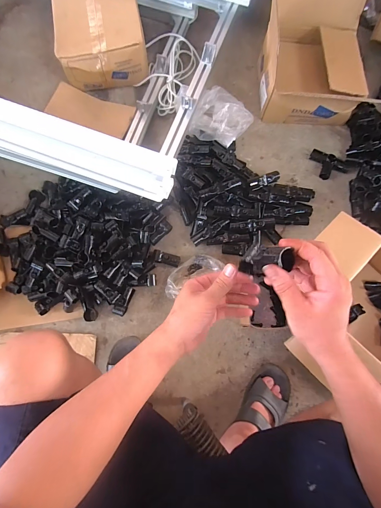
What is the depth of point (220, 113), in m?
0.815
